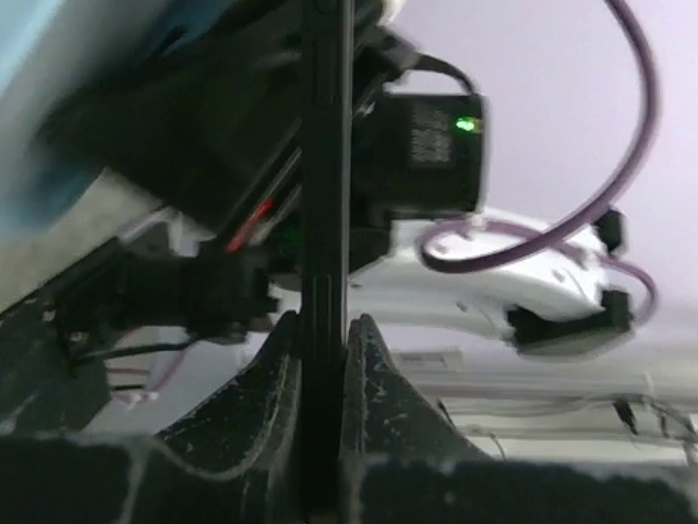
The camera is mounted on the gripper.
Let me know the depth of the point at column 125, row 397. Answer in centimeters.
around 58.6 cm
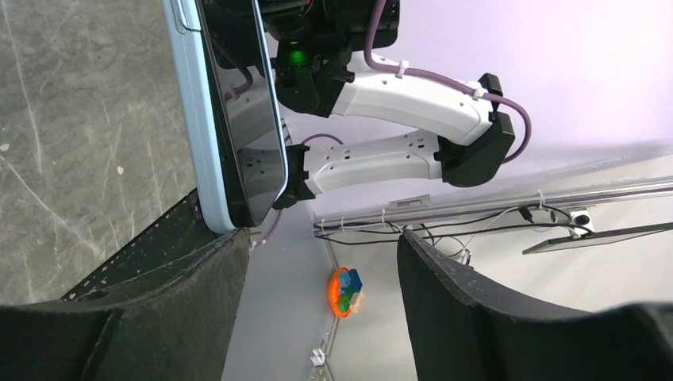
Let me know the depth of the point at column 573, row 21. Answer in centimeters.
around 64.9 cm
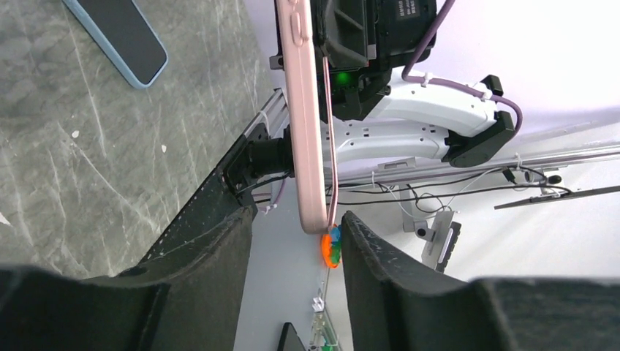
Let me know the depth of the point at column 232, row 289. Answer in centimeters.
around 11.0 cm
